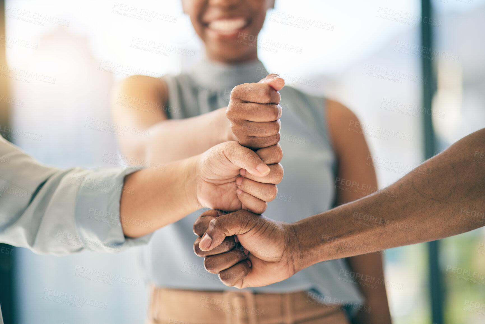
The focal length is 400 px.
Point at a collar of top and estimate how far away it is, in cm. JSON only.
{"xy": [226, 74], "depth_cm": 85.3}
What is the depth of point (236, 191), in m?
0.658
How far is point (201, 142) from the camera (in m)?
0.711
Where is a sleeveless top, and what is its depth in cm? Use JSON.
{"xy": [292, 190], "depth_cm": 79.4}
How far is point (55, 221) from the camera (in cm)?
59.3
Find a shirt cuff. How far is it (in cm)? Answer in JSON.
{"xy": [104, 210], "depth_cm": 61.5}
